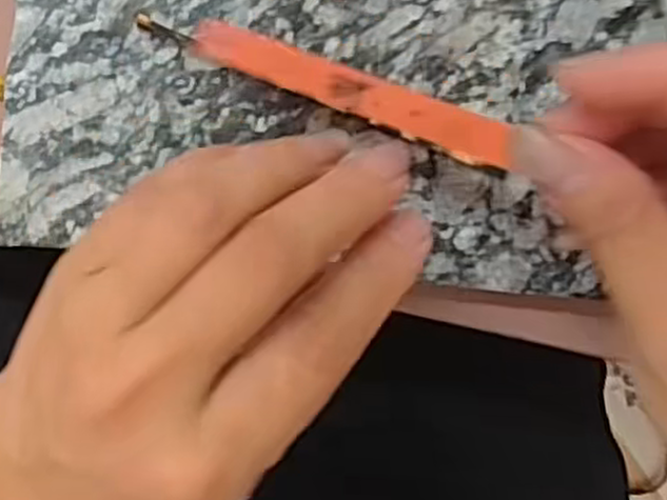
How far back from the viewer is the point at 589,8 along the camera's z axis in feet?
0.875

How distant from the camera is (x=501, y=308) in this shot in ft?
0.905

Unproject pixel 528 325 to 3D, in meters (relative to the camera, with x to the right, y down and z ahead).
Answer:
(0.060, 0.022, 0.274)

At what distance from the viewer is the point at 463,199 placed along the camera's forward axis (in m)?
0.272

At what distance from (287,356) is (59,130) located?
0.435 feet

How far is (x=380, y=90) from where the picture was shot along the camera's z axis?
228 mm

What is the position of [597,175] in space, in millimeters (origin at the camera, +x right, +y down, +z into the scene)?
(62, -20, 202)

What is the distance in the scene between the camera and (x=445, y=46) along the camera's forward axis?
0.869ft

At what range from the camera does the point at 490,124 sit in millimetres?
214

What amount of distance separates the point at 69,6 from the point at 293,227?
0.141 m

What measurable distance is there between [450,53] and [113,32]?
11.7cm

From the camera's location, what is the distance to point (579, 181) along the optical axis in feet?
0.671

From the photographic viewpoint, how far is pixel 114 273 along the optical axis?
17.8cm

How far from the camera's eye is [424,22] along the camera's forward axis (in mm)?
263

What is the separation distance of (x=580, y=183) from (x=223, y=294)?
0.094 meters

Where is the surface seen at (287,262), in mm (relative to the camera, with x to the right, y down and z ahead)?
(-11, 2, 171)
